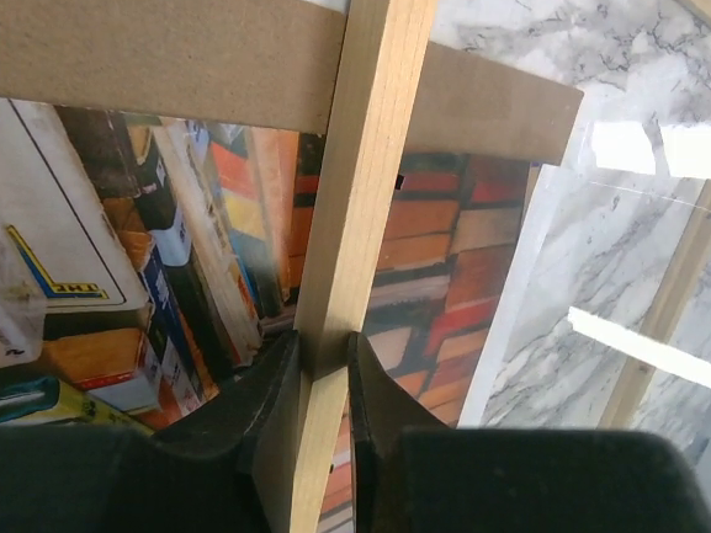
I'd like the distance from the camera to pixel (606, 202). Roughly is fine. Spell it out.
Twenty-six centimetres.
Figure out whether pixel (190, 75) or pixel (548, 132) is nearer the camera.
Pixel (190, 75).
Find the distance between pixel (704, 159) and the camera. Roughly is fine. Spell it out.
Thirty-two centimetres.
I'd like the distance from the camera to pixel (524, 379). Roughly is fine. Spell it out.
Twenty-eight centimetres.
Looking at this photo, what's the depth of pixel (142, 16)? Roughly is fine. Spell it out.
Ten centimetres.
